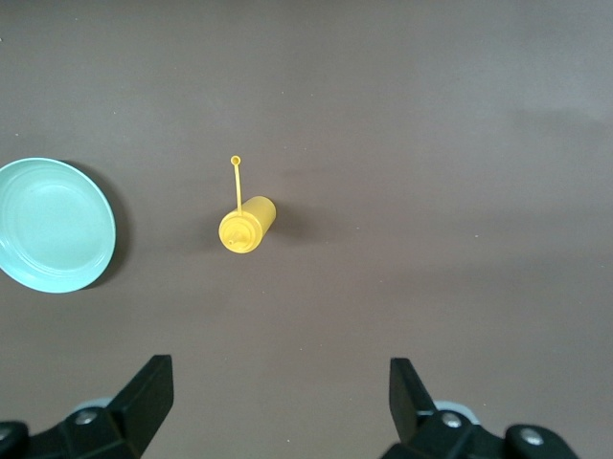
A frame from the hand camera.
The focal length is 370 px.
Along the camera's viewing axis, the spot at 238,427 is 612 millimeters out.
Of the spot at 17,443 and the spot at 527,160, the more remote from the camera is the spot at 527,160.
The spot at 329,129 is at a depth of 509 millimeters.
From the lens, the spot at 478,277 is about 544 millimeters away.
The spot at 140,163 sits 528 millimeters from the camera.
